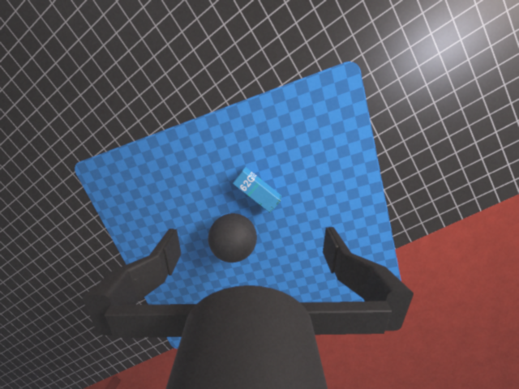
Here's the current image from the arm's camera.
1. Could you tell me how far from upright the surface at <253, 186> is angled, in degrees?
89°
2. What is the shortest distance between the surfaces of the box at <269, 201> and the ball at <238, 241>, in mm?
22 mm
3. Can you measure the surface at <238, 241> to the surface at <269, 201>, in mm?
55 mm
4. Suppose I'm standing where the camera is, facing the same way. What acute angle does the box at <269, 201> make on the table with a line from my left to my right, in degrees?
38°
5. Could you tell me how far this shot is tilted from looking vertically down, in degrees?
18°
